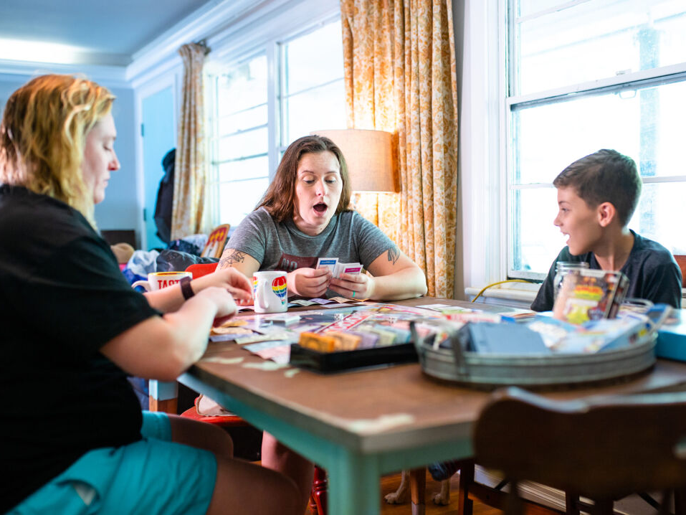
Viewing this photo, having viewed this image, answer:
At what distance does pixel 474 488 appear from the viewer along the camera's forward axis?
170cm

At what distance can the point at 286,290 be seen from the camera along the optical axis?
1.58m

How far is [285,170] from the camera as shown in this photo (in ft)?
7.15

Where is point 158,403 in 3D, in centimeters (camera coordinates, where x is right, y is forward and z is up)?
(-42, 137, -33)

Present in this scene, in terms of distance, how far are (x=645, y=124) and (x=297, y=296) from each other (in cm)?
152

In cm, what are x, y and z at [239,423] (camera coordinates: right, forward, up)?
(-30, 173, -48)

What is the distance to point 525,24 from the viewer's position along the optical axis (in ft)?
9.06

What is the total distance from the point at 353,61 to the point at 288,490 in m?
2.93

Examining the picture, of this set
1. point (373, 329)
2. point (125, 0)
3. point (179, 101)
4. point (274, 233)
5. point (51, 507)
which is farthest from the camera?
point (179, 101)

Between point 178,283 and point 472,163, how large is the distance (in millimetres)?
1870

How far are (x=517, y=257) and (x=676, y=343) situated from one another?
191 centimetres

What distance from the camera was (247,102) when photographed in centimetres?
524

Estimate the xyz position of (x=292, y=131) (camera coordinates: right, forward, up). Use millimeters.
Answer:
(-392, 4638, 969)

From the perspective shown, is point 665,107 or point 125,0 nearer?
point 665,107

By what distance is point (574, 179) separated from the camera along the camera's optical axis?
4.61 ft

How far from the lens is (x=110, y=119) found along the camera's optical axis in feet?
3.68

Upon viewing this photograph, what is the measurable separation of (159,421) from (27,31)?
6.24 meters

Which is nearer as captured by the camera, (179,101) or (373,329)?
(373,329)

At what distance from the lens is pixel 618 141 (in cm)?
241

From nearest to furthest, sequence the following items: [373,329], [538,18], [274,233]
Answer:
[373,329] < [274,233] < [538,18]

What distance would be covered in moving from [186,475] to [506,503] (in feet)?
1.77

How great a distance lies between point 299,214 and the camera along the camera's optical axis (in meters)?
2.16

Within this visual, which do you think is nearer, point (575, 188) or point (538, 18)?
point (575, 188)
